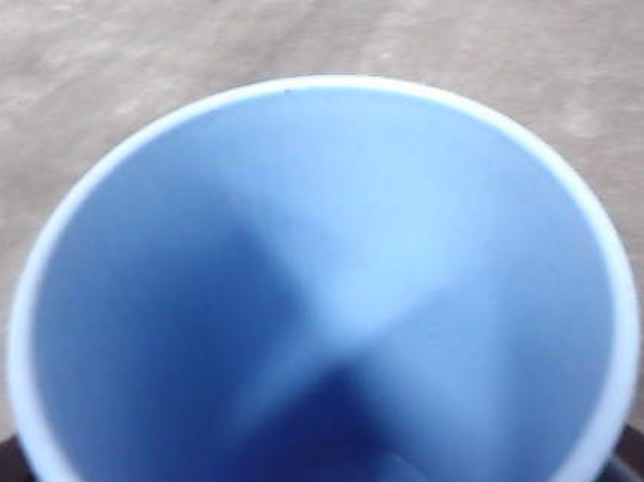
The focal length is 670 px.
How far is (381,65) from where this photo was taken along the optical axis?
1.014 ft

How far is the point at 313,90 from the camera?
0.104 metres

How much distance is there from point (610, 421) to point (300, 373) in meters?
0.084

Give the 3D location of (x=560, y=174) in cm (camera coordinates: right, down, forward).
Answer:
(3.1, -0.9, 8.9)

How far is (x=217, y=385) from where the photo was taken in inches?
5.13

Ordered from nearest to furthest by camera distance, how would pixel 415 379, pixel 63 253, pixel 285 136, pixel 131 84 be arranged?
pixel 63 253, pixel 285 136, pixel 415 379, pixel 131 84

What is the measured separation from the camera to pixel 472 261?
11.2 centimetres

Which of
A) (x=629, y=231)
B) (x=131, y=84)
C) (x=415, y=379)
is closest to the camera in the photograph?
(x=415, y=379)

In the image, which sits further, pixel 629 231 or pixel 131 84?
pixel 131 84

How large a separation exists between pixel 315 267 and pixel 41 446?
0.066 meters

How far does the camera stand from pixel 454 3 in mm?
337

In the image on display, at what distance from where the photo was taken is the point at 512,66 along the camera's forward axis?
295 mm

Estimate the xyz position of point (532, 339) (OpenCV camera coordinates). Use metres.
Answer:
(0.031, 0.015, 0.100)

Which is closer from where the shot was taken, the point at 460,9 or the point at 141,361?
the point at 141,361

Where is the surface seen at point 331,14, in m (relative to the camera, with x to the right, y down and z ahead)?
(0.005, -0.116, 0.346)

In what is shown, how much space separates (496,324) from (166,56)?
0.270m

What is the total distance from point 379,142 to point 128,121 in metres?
0.217

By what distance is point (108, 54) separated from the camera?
1.129ft

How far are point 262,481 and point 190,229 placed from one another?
0.242 feet

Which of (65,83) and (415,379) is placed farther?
(65,83)

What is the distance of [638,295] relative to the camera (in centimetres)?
20.6

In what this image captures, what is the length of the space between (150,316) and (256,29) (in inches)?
10.48

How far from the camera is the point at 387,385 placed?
14.5cm
